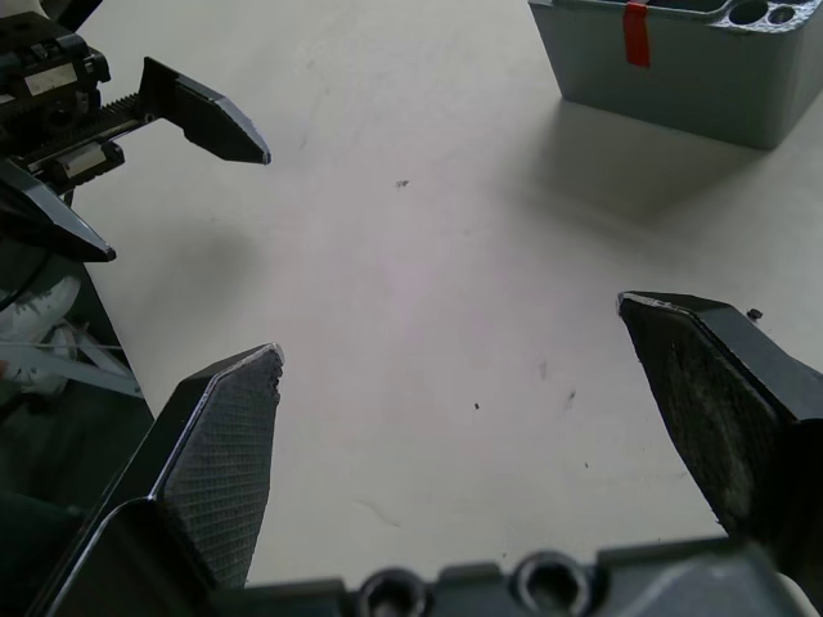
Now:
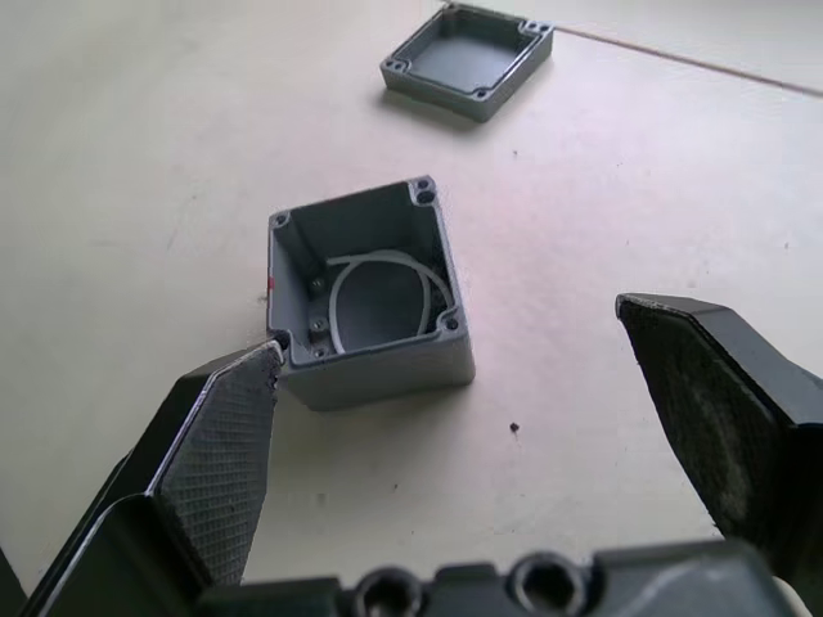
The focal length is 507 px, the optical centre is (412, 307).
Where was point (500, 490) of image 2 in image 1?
hidden
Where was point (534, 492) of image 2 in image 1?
hidden
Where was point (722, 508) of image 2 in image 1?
on the gripper
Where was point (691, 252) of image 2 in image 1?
out of view
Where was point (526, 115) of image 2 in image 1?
out of view
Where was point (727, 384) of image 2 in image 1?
on the gripper
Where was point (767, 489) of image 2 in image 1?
on the gripper
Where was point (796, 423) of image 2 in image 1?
on the gripper
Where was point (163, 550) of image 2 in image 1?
on the gripper
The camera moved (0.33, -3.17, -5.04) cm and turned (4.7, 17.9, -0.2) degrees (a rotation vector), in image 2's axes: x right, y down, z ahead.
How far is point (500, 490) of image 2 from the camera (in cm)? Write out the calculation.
Same point in image 1: hidden, so can't triangulate
Depth by eye ≈ 17.3 cm
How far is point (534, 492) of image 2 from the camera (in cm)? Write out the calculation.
Same point in image 1: hidden, so can't triangulate
Depth by eye ≈ 17.1 cm
